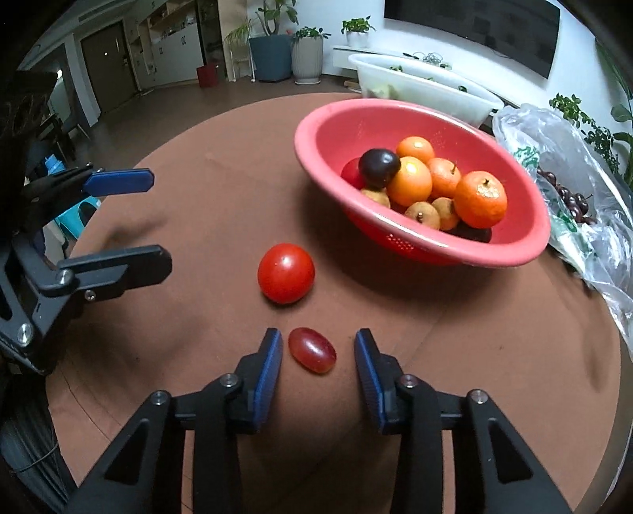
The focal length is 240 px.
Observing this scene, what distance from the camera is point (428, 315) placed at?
5.21 inches

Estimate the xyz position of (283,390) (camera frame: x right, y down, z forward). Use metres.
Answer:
(-0.018, 0.062, 0.116)

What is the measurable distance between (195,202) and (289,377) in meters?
0.177

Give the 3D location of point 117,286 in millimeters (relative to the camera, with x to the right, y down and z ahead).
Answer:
(-79, 5, 72)

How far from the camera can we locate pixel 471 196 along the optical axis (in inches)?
4.78

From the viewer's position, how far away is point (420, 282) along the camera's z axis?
14.4cm

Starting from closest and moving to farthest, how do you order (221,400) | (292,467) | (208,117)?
(221,400), (292,467), (208,117)

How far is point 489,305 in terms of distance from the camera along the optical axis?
13.5 centimetres

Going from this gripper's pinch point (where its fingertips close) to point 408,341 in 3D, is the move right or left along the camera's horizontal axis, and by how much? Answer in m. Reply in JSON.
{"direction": "right", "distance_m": 0.049}

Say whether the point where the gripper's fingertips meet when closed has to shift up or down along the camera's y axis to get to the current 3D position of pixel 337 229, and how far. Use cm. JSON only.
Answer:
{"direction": "up", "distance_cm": 6.8}

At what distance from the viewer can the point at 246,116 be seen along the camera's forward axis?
1.030 feet

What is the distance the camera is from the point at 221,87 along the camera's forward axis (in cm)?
199.3

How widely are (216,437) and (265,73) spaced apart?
2751 mm

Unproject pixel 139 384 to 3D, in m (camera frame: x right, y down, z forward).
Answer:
(-0.120, 0.075, 0.118)

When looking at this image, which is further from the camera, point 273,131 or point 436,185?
point 273,131

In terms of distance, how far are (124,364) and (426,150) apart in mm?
295

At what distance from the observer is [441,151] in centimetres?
19.4

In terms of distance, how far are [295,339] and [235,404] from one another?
0.050m

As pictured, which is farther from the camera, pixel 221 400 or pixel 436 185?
pixel 436 185

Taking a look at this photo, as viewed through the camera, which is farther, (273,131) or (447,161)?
(273,131)

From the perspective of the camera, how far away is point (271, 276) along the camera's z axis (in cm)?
12.0

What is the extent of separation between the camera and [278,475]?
0.092 metres

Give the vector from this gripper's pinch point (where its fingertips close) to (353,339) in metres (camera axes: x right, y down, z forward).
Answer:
(0.018, -0.001, -0.003)

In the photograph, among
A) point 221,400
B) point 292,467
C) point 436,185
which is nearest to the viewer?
point 221,400

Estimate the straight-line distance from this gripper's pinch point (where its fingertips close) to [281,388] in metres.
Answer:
0.034

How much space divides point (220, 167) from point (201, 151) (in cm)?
6.0

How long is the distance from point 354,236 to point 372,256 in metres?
0.020
